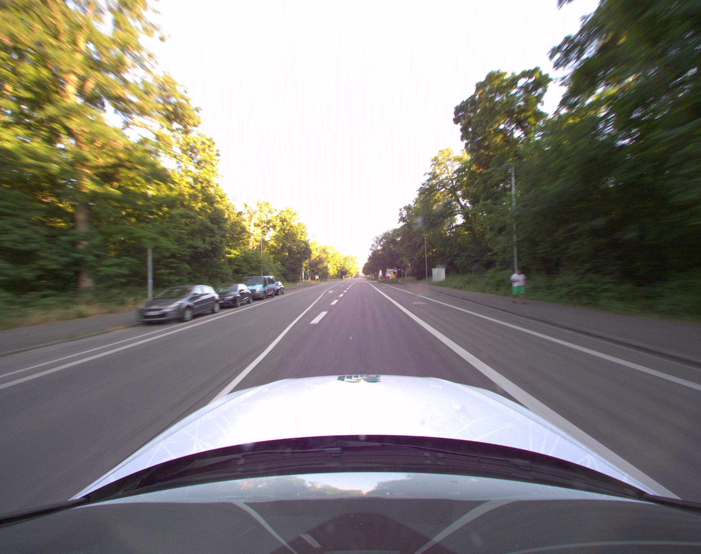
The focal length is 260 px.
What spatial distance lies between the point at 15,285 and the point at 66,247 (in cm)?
285

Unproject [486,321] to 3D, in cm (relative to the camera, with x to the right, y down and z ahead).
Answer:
(432, 152, 868)

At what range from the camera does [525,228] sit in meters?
14.9

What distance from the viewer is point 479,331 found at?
7.19 metres

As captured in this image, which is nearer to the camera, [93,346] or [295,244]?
[93,346]

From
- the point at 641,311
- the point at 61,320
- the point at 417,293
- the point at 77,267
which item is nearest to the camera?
the point at 641,311

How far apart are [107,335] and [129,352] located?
3.22m

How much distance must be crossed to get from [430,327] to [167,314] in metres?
9.55

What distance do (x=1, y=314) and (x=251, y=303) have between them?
33.7 feet

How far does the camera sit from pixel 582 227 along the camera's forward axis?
11268 mm

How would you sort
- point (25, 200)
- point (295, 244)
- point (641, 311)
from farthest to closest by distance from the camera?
point (295, 244)
point (25, 200)
point (641, 311)

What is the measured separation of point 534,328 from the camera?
7.60 m

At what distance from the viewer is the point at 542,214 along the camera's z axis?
1220 centimetres

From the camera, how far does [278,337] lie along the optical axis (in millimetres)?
6678

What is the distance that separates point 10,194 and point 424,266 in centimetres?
4787

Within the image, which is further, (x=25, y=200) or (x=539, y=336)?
(x=25, y=200)

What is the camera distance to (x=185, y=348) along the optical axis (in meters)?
6.00

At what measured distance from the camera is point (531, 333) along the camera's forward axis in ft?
22.7

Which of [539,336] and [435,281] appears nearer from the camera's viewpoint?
[539,336]

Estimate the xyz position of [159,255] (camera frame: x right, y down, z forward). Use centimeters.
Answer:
(-1419, -144, 1904)

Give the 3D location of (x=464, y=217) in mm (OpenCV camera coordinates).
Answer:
(14550, -7664, 34904)

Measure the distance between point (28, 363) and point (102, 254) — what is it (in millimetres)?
11050

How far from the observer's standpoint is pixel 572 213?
13.9m
